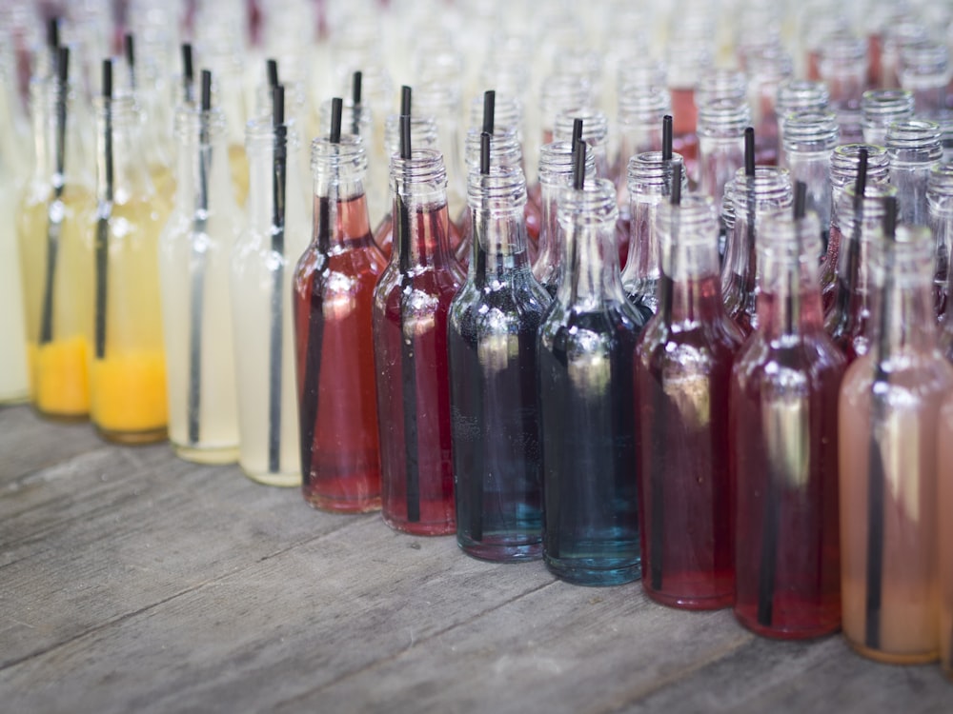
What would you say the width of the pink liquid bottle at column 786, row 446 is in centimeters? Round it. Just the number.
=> 4
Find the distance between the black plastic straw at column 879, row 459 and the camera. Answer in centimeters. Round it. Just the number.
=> 92
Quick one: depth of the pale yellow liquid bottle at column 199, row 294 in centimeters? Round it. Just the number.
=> 119
